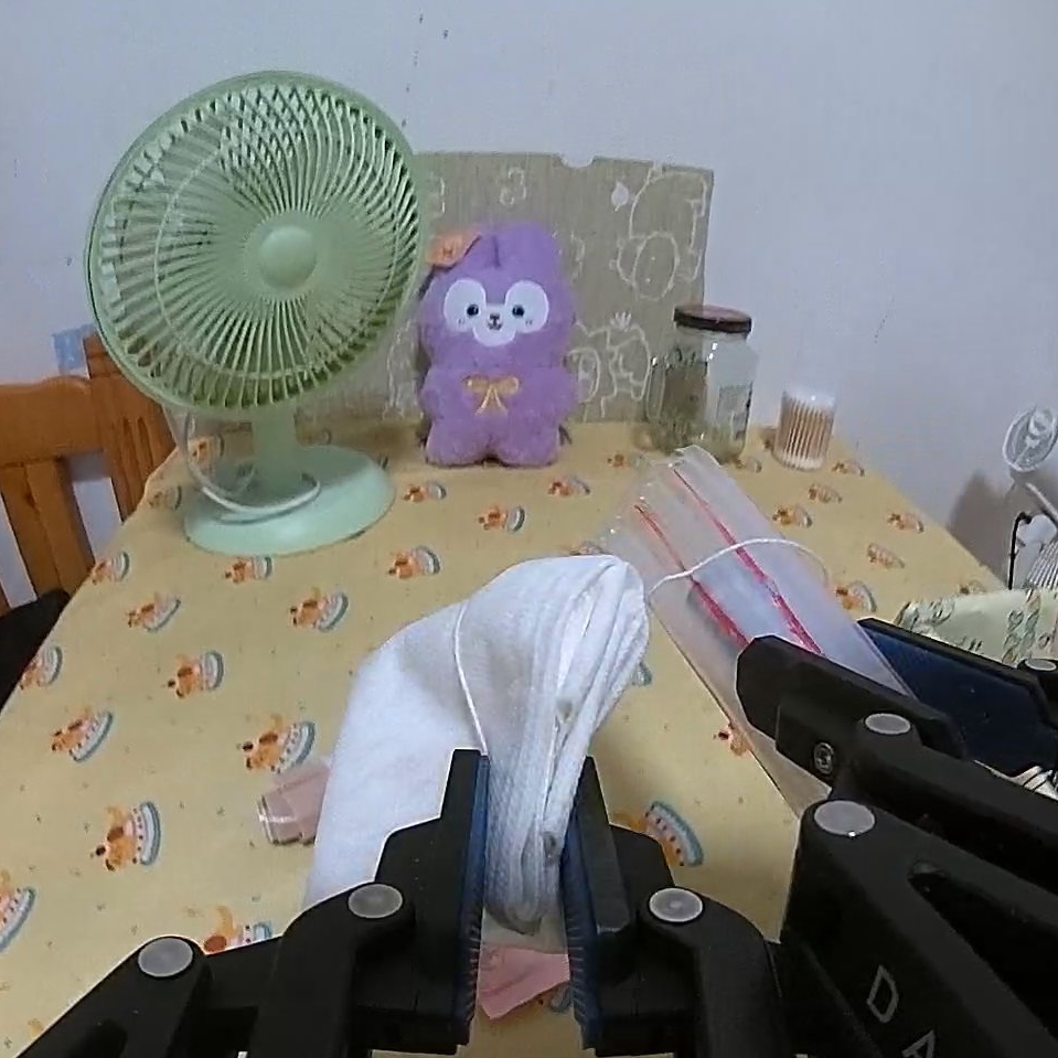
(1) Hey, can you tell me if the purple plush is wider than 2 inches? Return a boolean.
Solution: true
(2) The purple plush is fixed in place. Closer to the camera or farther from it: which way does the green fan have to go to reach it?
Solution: farther
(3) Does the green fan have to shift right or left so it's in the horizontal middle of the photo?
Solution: right
